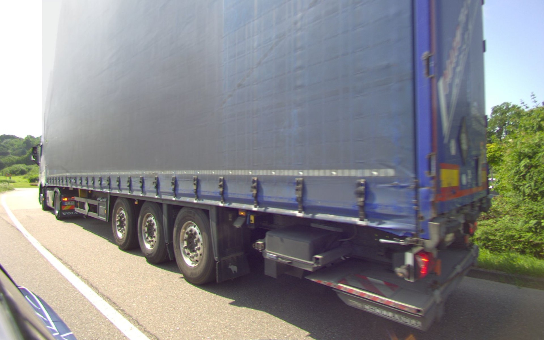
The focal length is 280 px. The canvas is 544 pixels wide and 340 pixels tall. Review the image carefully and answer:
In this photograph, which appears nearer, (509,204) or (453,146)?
(509,204)

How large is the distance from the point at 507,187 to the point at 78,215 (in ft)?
34.1

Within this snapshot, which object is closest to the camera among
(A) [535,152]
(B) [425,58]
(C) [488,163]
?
(A) [535,152]

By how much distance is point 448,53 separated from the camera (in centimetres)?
168

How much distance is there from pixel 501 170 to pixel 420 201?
17.3 inches

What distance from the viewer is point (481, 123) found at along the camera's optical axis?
5.18 feet

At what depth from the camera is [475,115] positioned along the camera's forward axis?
1586mm

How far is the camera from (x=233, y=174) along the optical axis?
3.04 meters

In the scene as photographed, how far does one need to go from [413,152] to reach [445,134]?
20 cm

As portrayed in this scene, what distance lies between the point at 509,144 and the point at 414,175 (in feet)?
1.63

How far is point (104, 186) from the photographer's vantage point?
6.04 metres

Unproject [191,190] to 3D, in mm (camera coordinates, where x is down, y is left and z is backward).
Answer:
(268, 987, -3636)

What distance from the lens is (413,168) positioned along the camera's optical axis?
181 centimetres

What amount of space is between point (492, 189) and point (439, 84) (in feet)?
2.16

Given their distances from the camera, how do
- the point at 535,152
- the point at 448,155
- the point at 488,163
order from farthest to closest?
1. the point at 448,155
2. the point at 488,163
3. the point at 535,152

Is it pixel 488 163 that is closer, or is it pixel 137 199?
pixel 488 163

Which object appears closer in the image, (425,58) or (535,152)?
(535,152)

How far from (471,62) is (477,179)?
2.13 ft

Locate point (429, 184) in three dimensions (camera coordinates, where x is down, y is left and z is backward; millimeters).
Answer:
(91, -1006, -1752)

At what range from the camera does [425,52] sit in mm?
1769

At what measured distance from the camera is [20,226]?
8232mm

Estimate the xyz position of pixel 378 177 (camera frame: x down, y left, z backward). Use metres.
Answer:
(0.06, -0.78, -1.98)

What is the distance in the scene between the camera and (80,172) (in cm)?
744
